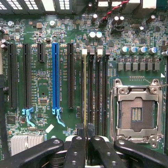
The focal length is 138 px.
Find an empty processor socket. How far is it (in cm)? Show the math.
Pixel: (137, 113)
Edge pixels: (116, 112), (161, 113)
Size in pixels = sqrt((161 - 116)^2 + (113 - 112)^2) = 45 px
True size ≈ 6.7 cm
Depth = focal length * true size / size in pixels = 138 * 6.7 / 45 = 20.5 cm
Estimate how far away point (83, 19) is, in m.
0.194
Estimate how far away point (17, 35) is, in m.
0.194
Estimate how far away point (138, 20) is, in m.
0.195
